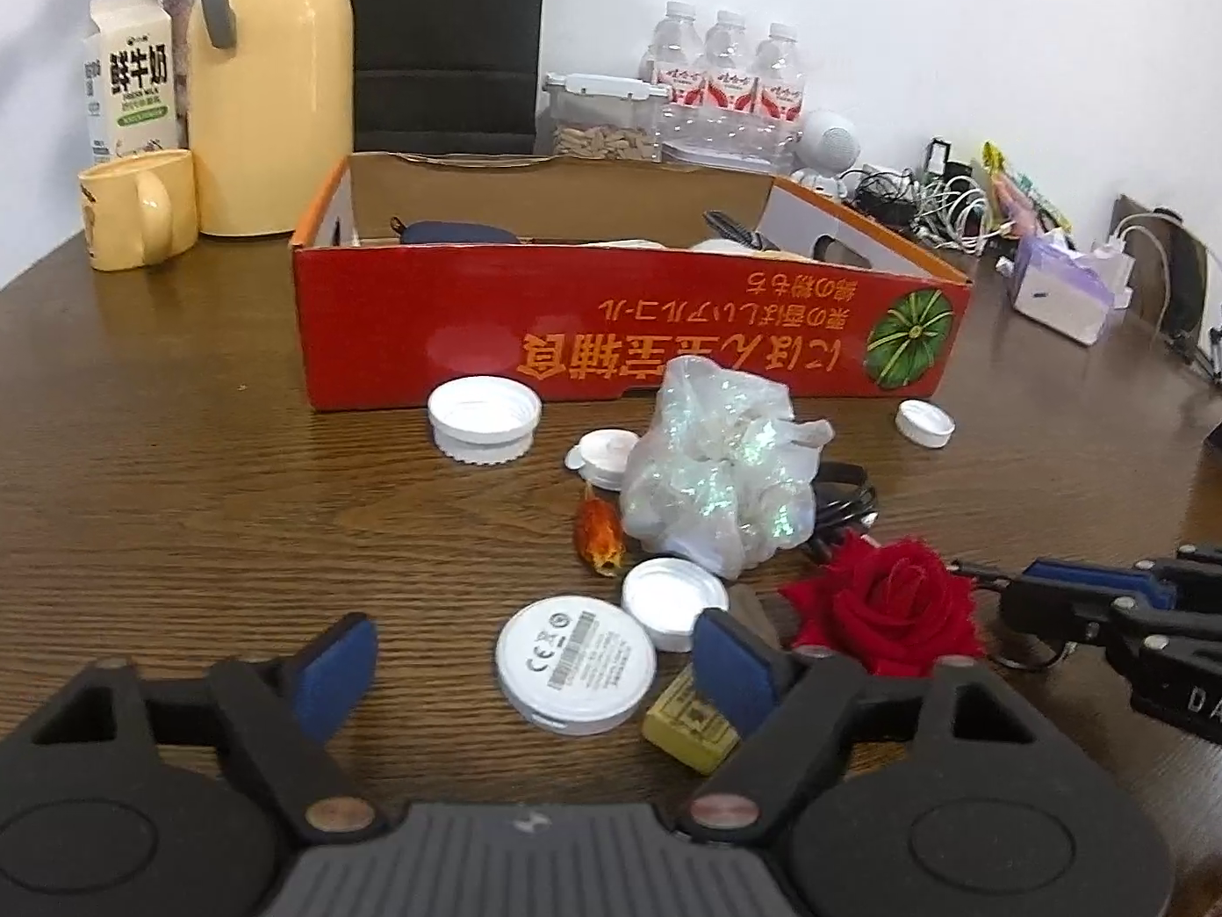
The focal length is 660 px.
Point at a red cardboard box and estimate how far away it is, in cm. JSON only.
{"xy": [627, 333], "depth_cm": 26.0}
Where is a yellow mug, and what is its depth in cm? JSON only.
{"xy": [134, 208], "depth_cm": 37.7}
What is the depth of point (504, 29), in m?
0.509
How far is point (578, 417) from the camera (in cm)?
26.8
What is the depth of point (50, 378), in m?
0.277
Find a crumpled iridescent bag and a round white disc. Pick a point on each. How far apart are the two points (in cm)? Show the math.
Crumpled iridescent bag: at (719, 472), depth ≈ 17.1 cm
Round white disc: at (578, 661), depth ≈ 15.9 cm
Gap in the image plane ≈ 6.1 cm
Depth gap = 17.1 - 15.9 = 1.2 cm
Straight-line distance = √(gap in the image plane² + depth gap²) = √(6.1² + 1.2²) = 6.2 cm
